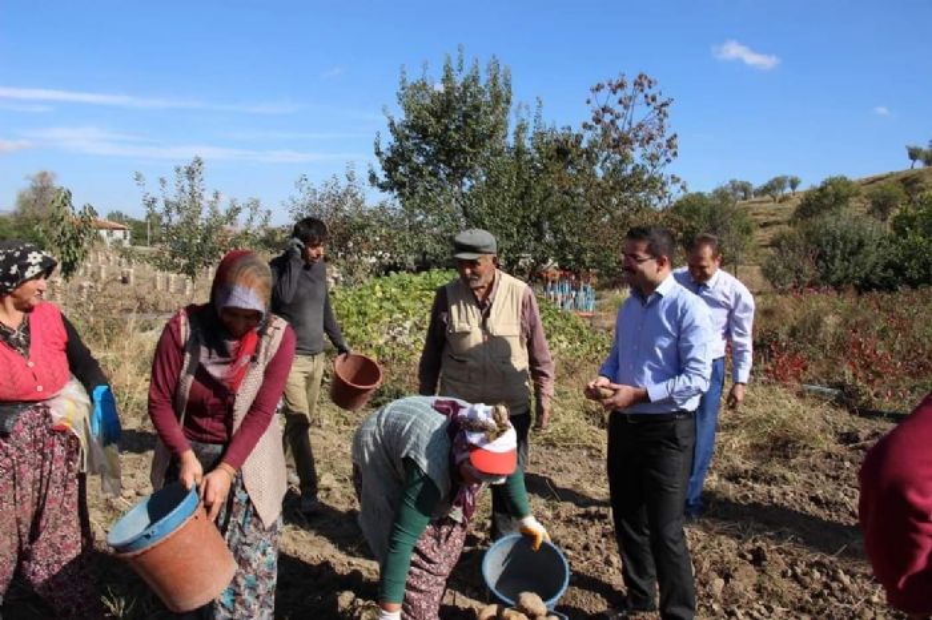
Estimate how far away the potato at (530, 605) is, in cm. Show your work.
Edge pixels: (518, 595), (546, 614)
Actual span ≈ 11.7 cm
Span in the image = √((546 − 518)² + (614 − 595)²) = 34 px
Focal length ≈ 730 px
Distance = focal length × actual span ÷ span in the image = 730 × 11.7 ÷ 34 = 251.2 cm
